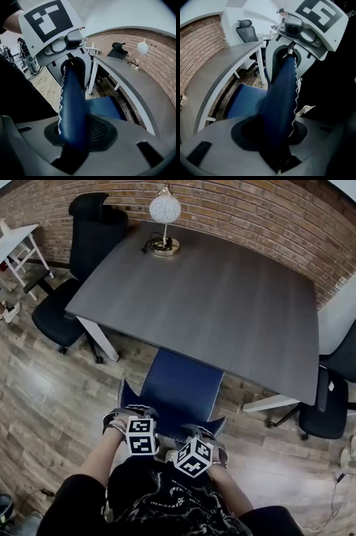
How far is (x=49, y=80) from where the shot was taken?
3.905 ft

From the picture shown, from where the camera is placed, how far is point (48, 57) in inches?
2.82

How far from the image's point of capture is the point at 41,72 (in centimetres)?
143.7

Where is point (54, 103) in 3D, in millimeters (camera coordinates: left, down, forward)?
(601, 284, 800)

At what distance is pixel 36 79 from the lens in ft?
3.670

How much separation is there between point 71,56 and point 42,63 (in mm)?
65

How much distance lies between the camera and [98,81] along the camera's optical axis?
141.7 centimetres

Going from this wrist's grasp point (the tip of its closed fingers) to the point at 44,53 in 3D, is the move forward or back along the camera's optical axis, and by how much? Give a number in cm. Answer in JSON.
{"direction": "back", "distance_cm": 4.2}

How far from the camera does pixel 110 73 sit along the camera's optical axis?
39.4 cm

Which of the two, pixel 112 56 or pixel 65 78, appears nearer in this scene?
pixel 65 78

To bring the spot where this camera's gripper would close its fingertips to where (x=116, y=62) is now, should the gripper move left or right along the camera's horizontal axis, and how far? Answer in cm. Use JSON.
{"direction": "right", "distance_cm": 31.8}

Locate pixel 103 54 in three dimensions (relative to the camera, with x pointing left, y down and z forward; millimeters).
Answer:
(-557, -1180, 1635)

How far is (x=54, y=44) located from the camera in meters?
0.062

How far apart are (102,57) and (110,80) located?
1.044 m

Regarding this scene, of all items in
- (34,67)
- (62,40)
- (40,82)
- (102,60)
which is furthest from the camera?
(34,67)

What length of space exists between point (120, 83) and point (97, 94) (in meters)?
0.810

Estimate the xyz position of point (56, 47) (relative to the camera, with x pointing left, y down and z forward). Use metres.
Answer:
(0.054, -0.073, 0.066)

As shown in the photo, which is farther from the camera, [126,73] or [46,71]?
[46,71]

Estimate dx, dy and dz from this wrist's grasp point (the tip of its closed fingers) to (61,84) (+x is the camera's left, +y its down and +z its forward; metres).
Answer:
(0.041, -0.060, 0.004)

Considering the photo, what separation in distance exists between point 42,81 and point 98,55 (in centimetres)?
152.7

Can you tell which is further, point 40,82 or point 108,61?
point 40,82

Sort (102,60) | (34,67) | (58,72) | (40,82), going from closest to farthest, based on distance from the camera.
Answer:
(58,72), (102,60), (40,82), (34,67)

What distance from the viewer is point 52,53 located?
0.231 ft

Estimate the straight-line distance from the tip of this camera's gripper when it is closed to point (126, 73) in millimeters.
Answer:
376

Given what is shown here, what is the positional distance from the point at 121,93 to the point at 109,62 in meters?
0.971

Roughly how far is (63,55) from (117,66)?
1.406ft

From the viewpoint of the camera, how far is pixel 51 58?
0.248 feet
